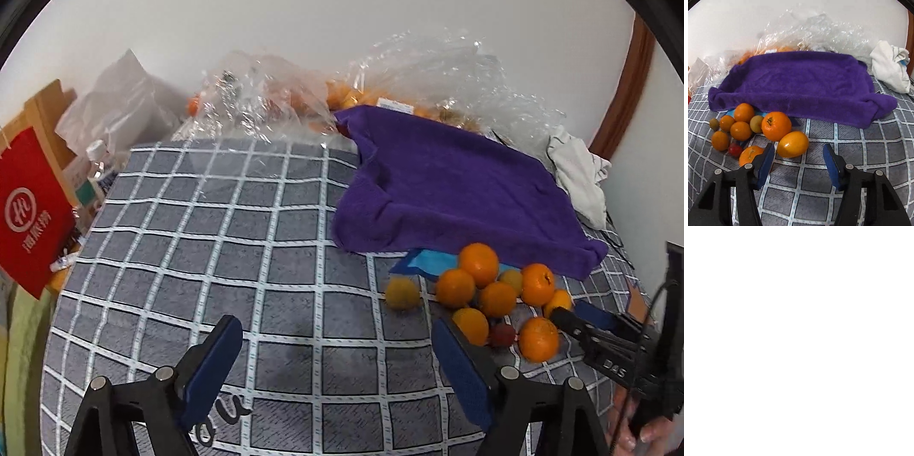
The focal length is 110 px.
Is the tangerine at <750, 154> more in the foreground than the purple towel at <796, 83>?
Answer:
yes
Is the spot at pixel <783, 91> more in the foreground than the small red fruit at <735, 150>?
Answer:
no
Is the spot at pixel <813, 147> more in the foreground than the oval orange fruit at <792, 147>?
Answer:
no
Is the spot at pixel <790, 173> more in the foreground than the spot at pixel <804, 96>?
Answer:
yes
